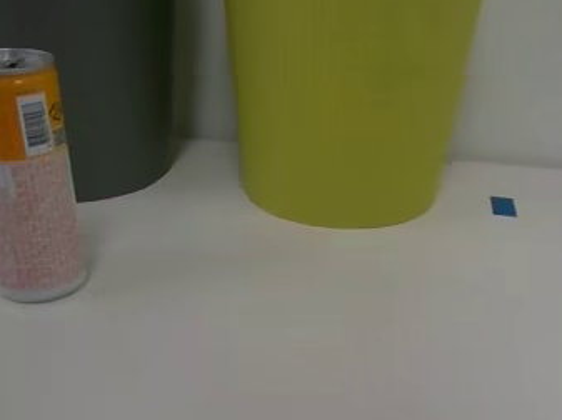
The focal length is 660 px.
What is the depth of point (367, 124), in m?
0.440
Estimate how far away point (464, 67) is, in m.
0.467
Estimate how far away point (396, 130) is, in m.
0.448
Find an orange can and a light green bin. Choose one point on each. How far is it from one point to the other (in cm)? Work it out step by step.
Orange can: at (10, 127), depth ≈ 32.7 cm
Light green bin: at (351, 27), depth ≈ 40.2 cm
Difference in the image plane ≈ 19.3 cm
Depth difference = 40.2 − 32.7 = 7.5 cm
Straight-line distance = √(difference in the image plane² + depth difference²) = √(19.3² + 7.5²) = 20.7 cm
